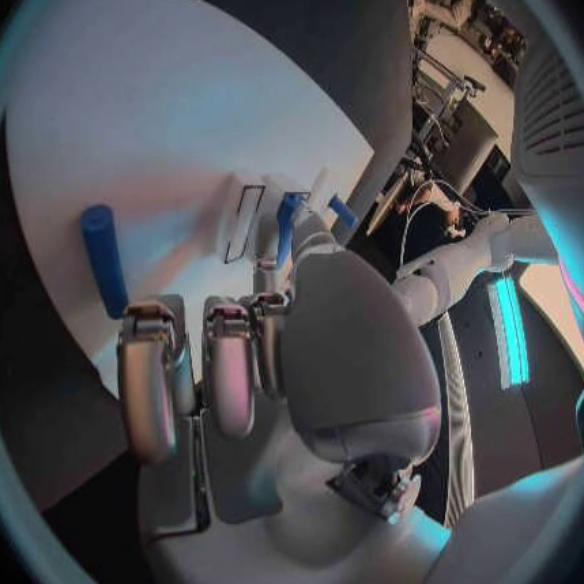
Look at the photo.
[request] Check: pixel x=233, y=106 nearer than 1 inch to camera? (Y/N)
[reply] N
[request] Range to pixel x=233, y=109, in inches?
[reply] Approximately 2.9 inches
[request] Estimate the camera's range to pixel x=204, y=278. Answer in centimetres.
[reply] Approximately 14.5 centimetres
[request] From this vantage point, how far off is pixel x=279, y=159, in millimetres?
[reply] Approximately 125 millimetres
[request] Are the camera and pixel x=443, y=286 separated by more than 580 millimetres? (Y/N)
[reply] N
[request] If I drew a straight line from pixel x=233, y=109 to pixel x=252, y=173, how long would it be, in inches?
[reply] Approximately 1.7 inches
